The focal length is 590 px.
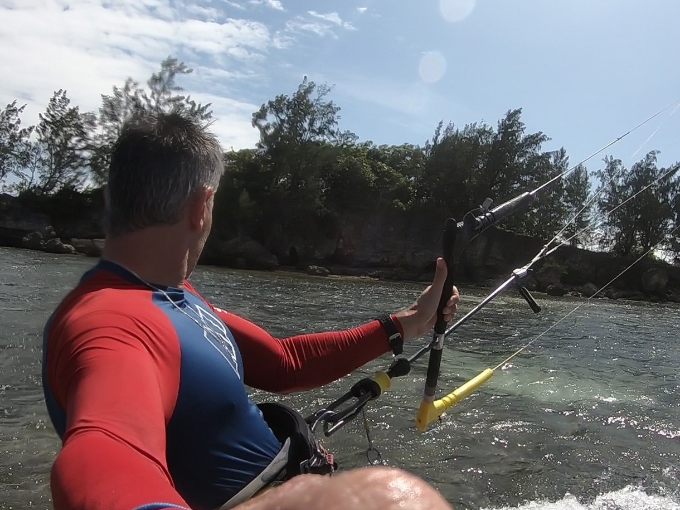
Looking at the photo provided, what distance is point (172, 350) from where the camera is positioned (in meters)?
1.71

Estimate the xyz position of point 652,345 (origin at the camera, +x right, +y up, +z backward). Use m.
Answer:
(7.81, -2.27, -14.13)

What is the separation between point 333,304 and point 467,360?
29.8ft

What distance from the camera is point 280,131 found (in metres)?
51.0

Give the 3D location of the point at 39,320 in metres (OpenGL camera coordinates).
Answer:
(-5.19, -1.15, -10.71)

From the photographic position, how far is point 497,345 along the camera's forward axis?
38.4 feet

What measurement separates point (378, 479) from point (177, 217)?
1.63 meters

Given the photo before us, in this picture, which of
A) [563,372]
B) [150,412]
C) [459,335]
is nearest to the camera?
[150,412]

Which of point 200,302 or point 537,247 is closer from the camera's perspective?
point 200,302

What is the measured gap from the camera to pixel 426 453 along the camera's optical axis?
204 inches

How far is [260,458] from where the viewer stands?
202cm

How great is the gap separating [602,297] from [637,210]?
18890 mm

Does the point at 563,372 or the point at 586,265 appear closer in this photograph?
the point at 563,372

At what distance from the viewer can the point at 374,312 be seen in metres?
16.6

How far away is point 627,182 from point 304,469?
60.9 meters

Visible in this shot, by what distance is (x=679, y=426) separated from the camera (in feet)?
21.3

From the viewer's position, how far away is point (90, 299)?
1.71 meters

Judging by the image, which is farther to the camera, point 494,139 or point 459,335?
point 494,139

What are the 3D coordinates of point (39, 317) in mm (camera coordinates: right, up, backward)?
(-5383, -1126, -11088)

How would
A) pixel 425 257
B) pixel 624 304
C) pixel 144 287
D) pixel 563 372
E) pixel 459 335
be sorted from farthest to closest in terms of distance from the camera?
pixel 425 257 → pixel 624 304 → pixel 459 335 → pixel 563 372 → pixel 144 287

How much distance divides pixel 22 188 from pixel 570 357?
5164 cm

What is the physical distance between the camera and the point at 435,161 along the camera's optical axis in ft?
183

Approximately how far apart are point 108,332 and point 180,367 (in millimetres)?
263
